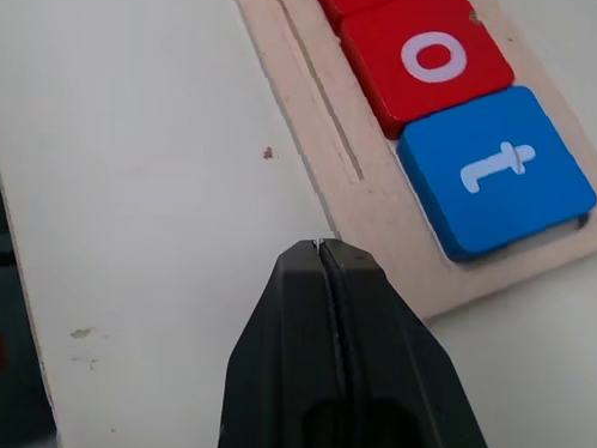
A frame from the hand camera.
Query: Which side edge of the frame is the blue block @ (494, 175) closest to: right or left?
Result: right
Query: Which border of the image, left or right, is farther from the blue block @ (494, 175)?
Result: left
